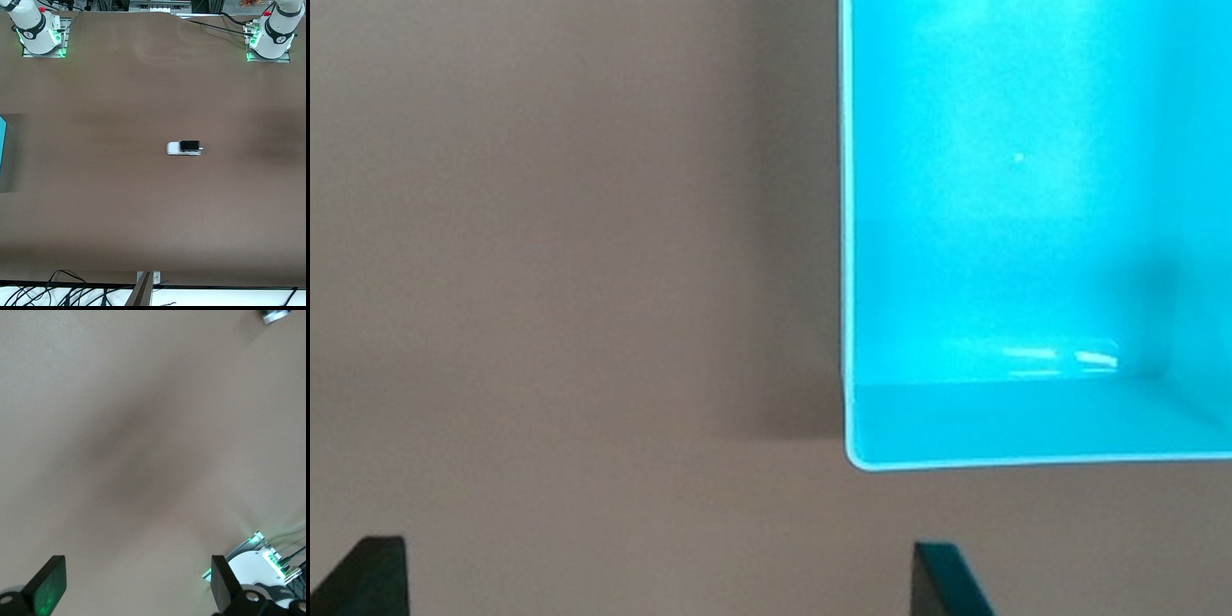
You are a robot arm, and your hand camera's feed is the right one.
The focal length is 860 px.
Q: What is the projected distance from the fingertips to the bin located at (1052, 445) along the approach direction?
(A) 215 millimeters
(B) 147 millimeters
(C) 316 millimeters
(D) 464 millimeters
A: (C) 316 millimeters
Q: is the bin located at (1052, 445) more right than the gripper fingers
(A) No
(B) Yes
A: (B) Yes
